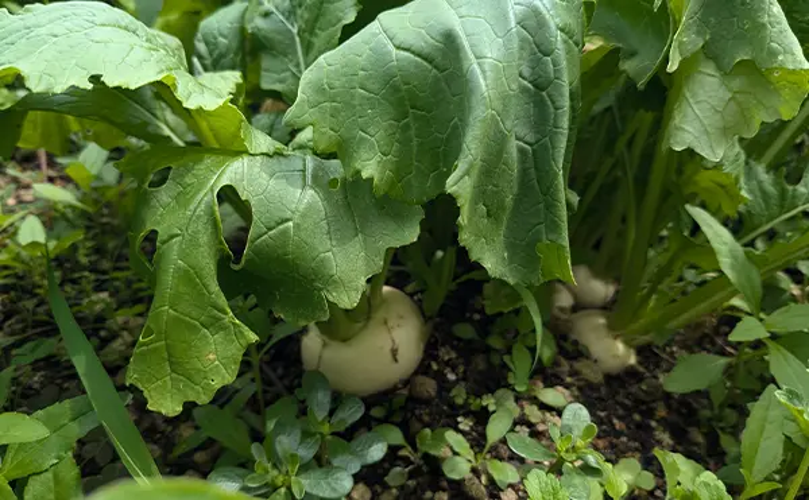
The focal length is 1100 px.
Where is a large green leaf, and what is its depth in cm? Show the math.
Pixel: (278, 256)
Endpoints: (130, 367), (362, 181)
Size in the image = √((362 - 130)² + (367 - 181)²) = 297 px
Physical size ≈ 14.0 cm
Distance = focal length × physical size / size in the image = 1100 × 14.0 / 297 = 51.9 cm
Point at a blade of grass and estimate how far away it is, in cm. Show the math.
Pixel: (101, 390)
Endpoints: (47, 263), (147, 481)
Size in the image = √((147 - 47)² + (481 - 263)²) = 240 px
Physical size ≈ 11.8 cm
Distance = focal length × physical size / size in the image = 1100 × 11.8 / 240 = 54.1 cm
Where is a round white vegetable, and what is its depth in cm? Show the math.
Pixel: (371, 348)
Endpoints: (308, 369), (424, 322)
Size in the image = √((424 - 308)² + (369 - 322)²) = 125 px
Physical size ≈ 7.2 cm
Distance = focal length × physical size / size in the image = 1100 × 7.2 / 125 = 63.4 cm
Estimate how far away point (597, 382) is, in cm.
66.5
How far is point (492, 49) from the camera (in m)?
0.503
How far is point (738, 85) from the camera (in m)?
0.535
